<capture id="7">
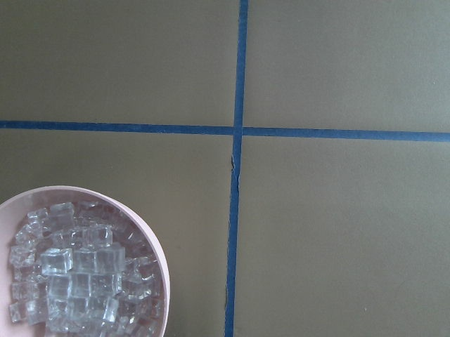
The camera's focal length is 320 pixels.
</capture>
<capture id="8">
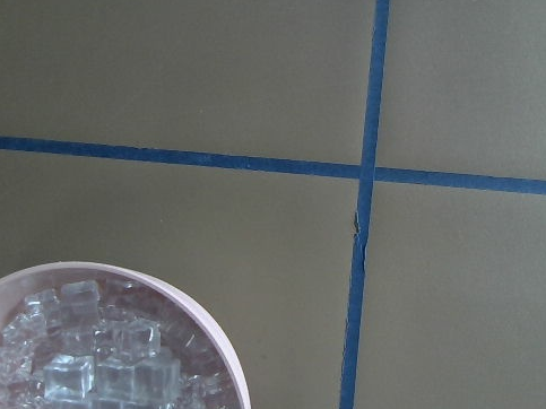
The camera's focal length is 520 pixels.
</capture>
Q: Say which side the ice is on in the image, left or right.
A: left
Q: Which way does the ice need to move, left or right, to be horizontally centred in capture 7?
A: right
